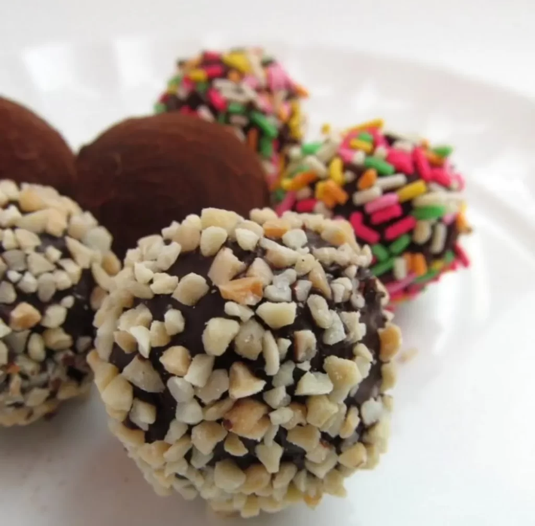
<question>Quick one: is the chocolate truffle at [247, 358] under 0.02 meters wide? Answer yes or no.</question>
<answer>No</answer>
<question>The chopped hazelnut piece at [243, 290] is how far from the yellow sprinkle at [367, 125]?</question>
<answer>0.054 meters</answer>
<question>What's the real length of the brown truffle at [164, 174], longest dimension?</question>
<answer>0.024 meters</answer>
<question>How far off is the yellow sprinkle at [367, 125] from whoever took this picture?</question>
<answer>0.164 meters</answer>
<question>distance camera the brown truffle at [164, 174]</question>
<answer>0.148 meters</answer>
